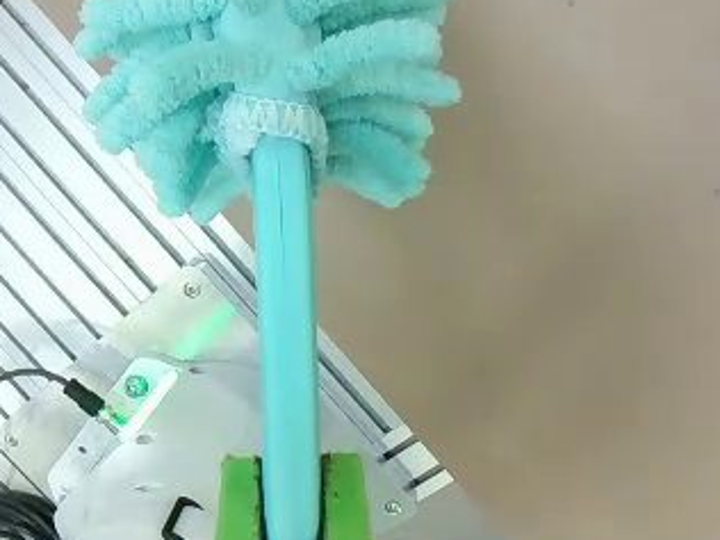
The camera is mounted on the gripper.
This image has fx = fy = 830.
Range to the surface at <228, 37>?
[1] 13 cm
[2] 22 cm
[1] 13 cm
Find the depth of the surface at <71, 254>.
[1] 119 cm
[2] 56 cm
[2] 56 cm
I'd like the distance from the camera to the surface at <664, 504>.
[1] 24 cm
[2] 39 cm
[2] 39 cm
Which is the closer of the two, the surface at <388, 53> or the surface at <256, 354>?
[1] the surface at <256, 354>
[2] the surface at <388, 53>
[2] the surface at <388, 53>
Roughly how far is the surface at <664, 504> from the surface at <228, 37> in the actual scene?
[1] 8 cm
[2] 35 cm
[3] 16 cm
[2] 35 cm
